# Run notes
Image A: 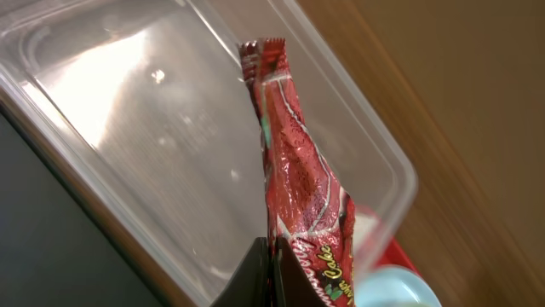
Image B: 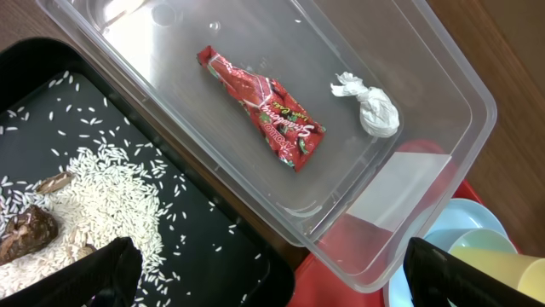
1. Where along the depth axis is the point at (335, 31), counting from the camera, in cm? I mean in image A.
37.9
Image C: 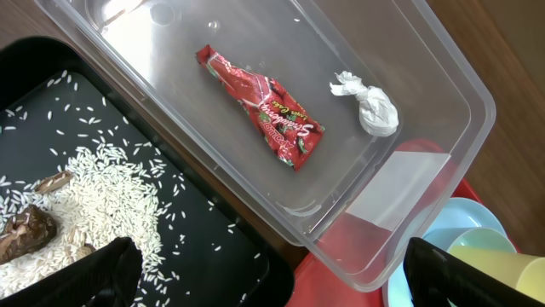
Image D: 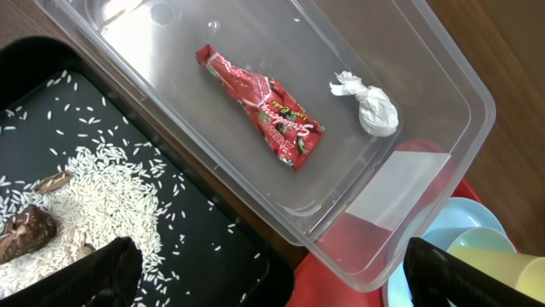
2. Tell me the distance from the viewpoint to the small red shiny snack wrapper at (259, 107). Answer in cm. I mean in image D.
25.2
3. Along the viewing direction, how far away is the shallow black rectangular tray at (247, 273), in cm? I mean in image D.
25.4
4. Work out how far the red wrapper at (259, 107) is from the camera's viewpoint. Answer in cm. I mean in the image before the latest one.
25.2
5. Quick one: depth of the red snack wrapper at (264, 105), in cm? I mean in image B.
25.3
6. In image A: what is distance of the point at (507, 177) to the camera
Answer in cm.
39.2
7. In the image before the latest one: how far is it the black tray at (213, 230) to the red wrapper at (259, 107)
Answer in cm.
11.8
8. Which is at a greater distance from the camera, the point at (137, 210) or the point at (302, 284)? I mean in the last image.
point at (302, 284)
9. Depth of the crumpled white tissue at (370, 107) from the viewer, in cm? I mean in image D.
26.8
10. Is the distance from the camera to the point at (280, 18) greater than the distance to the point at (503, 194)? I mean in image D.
No
